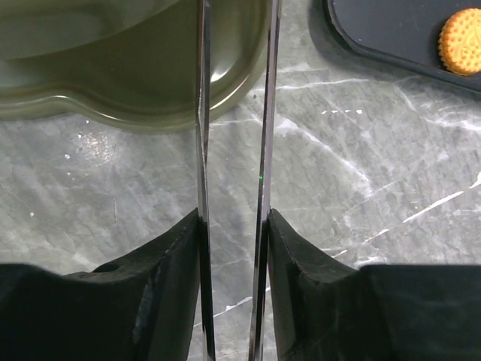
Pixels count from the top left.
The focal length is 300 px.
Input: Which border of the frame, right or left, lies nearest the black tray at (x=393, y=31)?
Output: Right
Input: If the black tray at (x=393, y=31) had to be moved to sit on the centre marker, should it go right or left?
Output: Left
